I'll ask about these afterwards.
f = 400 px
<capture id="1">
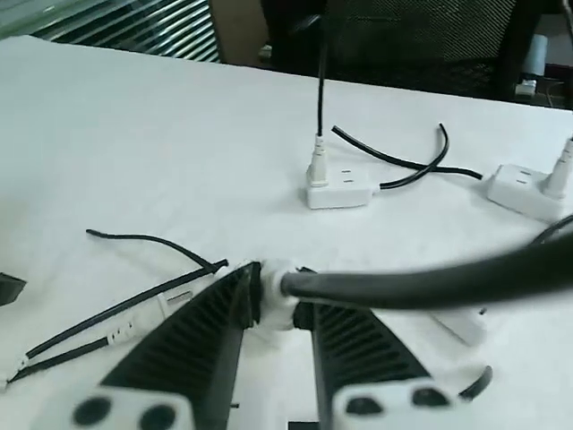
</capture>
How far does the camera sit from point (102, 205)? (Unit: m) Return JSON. {"result_m": 0.328}
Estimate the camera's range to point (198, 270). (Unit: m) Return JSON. {"result_m": 0.270}
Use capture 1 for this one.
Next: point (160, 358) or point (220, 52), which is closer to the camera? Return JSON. {"result": "point (160, 358)"}
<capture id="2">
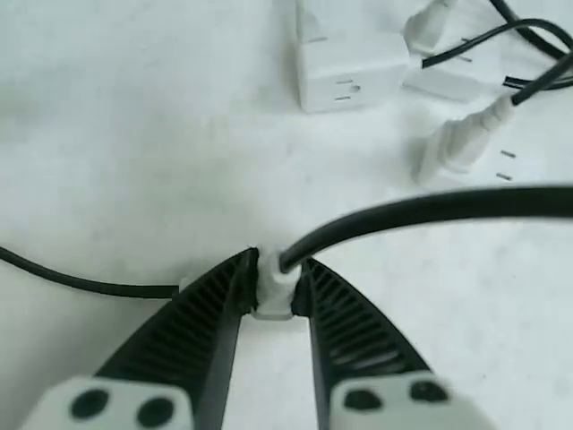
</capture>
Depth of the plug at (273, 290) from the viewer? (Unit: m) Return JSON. {"result_m": 0.124}
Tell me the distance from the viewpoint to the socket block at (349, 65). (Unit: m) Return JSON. {"result_m": 0.177}
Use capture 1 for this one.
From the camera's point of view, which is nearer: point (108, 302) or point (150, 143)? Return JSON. {"result": "point (108, 302)"}
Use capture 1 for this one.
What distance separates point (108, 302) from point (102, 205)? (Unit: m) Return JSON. {"result_m": 0.100}
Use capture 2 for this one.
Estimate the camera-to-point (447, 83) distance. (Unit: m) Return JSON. {"result_m": 0.201}
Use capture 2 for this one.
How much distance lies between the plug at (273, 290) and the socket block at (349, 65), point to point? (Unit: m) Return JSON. {"result_m": 0.107}
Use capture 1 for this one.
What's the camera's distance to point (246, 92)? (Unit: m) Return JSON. {"result_m": 0.453}
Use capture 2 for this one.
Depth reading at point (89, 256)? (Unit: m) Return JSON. {"result_m": 0.171}
